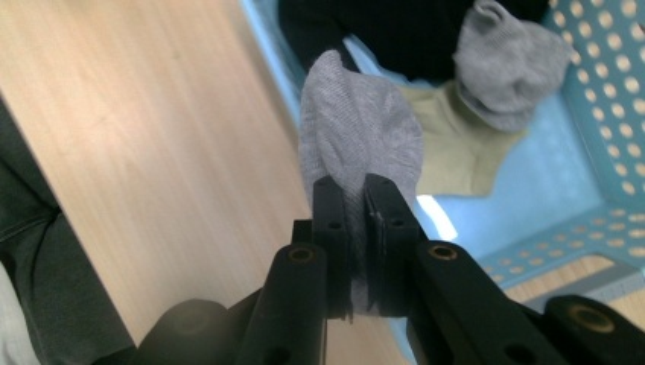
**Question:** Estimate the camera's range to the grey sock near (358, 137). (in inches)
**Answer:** 5.2 in

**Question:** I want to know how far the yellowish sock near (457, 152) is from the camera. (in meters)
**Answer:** 0.262 m

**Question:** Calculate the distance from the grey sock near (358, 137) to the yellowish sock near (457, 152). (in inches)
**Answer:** 6.3 in

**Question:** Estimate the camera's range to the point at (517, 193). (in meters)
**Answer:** 0.269 m

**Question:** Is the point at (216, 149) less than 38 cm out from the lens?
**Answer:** Yes

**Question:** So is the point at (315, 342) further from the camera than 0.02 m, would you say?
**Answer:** Yes

